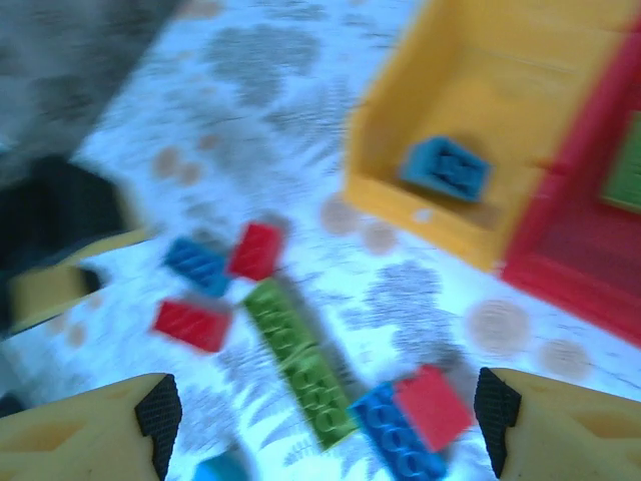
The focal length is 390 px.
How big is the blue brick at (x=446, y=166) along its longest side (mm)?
It comes to about 61 millimeters.

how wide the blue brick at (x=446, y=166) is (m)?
I'd estimate 0.037 meters.

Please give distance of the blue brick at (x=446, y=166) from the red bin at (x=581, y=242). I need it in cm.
roughly 10.0 centimeters

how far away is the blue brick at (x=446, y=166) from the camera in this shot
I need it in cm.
It's about 27.5 centimeters away.

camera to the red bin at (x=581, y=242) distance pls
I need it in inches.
The depth is 10.0 inches.

